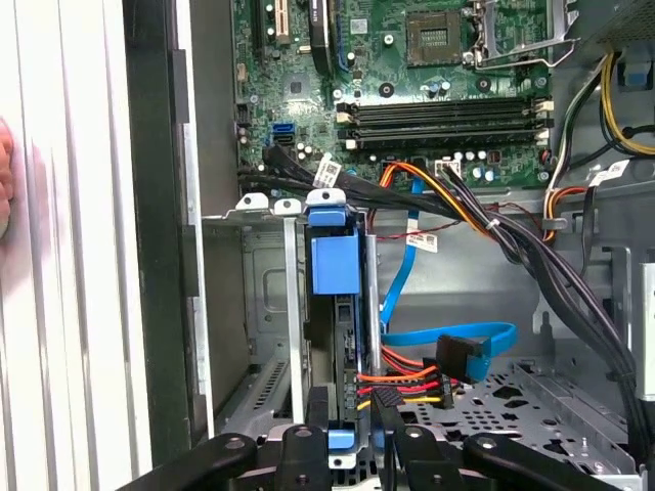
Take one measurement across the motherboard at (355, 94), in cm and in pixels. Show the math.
Physical size: about 24.5 cm
Opposite edges: (236, 94), (549, 94)
Apparent size = 549 - 236 = 313 px
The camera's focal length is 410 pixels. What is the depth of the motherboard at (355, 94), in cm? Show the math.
Depth = focal length * physical size / apparent size = 410 * 24.5 / 313 = 32.1 cm
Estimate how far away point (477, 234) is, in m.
0.34
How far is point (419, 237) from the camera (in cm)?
28.0
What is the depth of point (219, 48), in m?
0.29
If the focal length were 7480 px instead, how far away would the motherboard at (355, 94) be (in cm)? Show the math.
Depth = focal length * physical size / apparent size = 7480 * 24.5 / 313 = 585.5 cm
